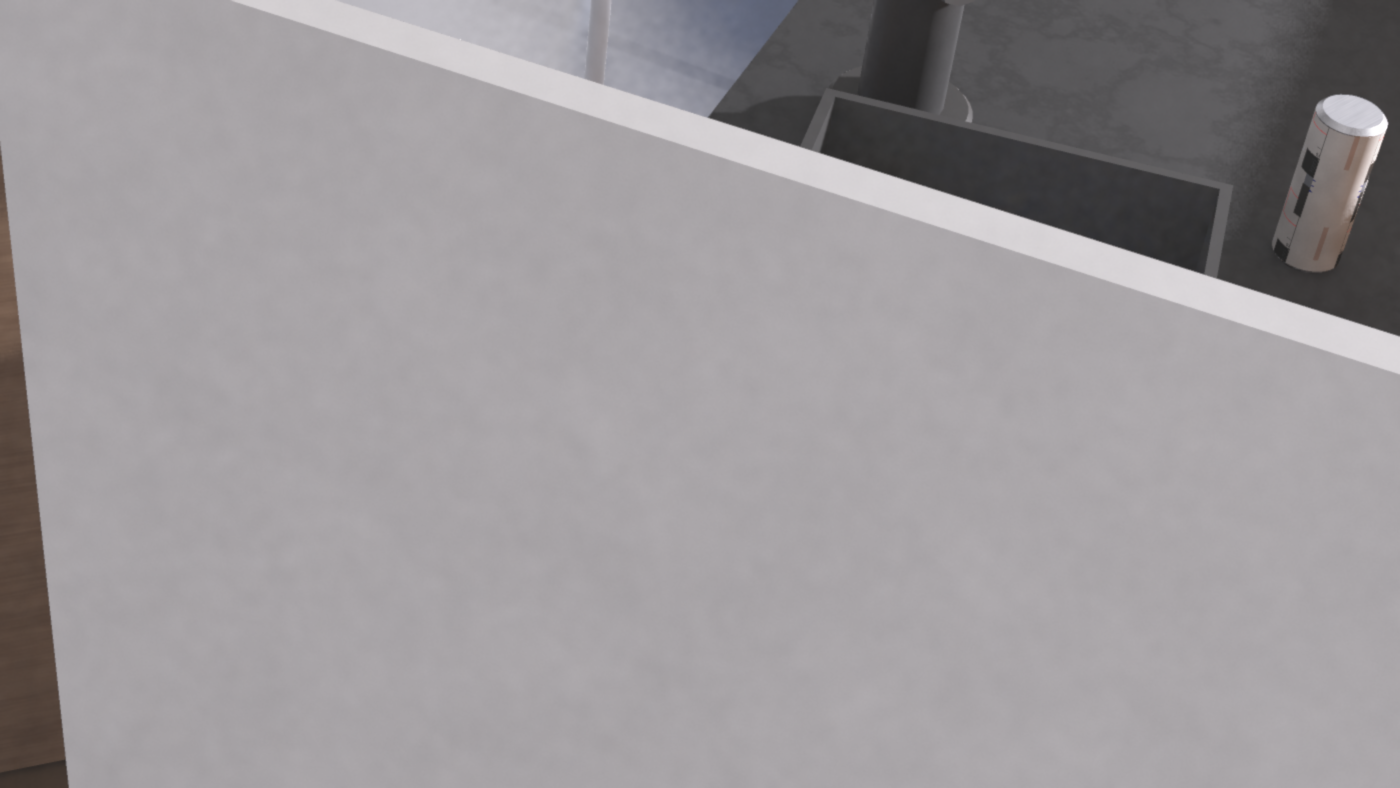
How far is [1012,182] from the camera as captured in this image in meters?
1.708

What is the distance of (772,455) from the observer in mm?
876

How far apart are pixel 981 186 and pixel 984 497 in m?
0.895

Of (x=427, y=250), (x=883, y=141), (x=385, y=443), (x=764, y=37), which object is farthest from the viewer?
(x=764, y=37)

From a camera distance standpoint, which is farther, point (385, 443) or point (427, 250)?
point (385, 443)

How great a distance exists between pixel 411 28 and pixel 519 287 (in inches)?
4.07

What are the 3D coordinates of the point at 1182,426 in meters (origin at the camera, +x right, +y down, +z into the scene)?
(0.164, 0.011, 0.796)

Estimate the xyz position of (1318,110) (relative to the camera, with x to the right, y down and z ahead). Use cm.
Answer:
(45.8, -21.0, 173.7)

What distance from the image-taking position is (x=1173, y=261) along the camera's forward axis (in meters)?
1.712

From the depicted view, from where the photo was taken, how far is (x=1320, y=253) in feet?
5.865

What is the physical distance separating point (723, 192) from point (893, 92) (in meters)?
1.032

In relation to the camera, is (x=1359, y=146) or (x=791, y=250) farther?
(x=1359, y=146)

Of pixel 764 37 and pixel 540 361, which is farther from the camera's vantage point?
pixel 764 37

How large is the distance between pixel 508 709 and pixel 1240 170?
3.525 ft

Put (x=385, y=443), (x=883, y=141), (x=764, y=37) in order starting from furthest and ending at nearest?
(x=764, y=37), (x=883, y=141), (x=385, y=443)

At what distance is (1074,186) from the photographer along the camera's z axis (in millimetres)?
1696

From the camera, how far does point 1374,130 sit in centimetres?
172.2

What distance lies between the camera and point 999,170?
5.592 ft

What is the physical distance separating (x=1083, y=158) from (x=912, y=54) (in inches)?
7.38

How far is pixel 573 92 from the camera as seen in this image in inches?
32.52

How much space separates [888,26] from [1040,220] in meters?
0.200

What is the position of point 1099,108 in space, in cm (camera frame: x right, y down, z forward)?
(33.3, -23.8, 195.4)

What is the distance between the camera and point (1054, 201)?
1.708 m
